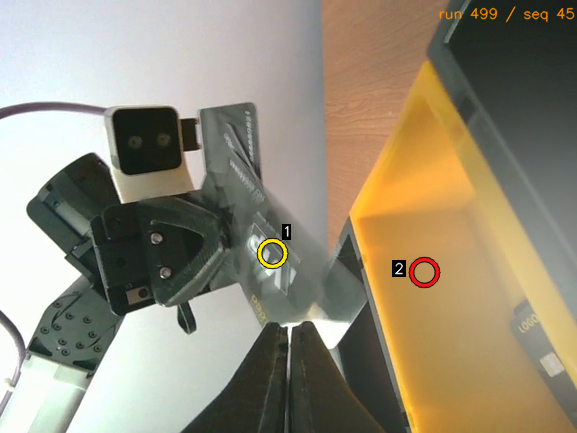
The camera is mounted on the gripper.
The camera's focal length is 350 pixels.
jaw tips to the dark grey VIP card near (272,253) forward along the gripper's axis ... 5.2 centimeters.
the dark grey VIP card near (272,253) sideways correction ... Left: 0.9 centimeters.
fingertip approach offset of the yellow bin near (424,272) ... 10.1 centimeters.
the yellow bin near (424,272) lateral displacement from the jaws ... Right: 7.8 centimeters.
